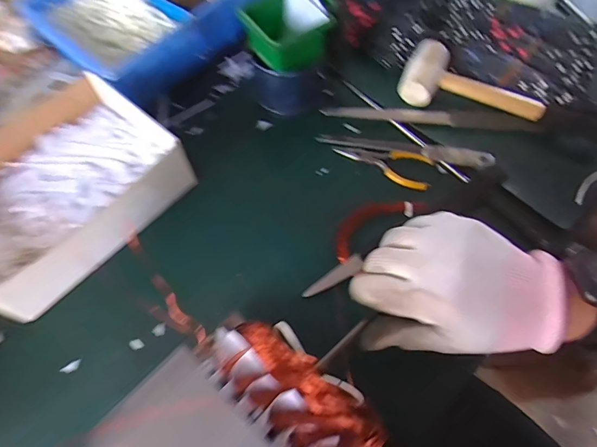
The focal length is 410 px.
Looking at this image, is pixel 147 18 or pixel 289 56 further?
pixel 147 18

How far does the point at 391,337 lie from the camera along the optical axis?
288 mm

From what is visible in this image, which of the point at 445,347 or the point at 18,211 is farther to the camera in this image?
the point at 18,211

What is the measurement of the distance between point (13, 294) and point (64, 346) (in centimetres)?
7.9

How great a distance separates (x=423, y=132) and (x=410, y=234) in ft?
0.912

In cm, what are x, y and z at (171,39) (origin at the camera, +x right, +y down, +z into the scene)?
(-17.0, -24.7, 54.8)

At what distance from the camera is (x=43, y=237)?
0.442 metres

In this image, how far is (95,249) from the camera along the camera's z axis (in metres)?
0.449

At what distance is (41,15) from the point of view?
1.827ft

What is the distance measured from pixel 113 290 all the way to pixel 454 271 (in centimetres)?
37.5

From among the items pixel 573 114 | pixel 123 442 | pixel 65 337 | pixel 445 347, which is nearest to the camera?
pixel 123 442

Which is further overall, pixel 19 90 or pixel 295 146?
pixel 19 90

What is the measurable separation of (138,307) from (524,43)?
0.623m

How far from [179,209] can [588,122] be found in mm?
525

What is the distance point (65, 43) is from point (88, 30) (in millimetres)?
46

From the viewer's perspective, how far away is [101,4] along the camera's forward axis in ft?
1.919

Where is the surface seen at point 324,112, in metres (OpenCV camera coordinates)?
(0.036, -0.150, 0.551)

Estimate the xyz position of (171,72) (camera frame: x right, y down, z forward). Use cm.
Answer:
(-17.6, -20.9, 56.8)

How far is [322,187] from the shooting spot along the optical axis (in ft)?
1.689

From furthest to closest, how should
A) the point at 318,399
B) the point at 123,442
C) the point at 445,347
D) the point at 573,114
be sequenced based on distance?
the point at 573,114, the point at 445,347, the point at 318,399, the point at 123,442

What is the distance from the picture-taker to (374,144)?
1.724 ft

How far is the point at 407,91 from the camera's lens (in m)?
0.540

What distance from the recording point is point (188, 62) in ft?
1.913
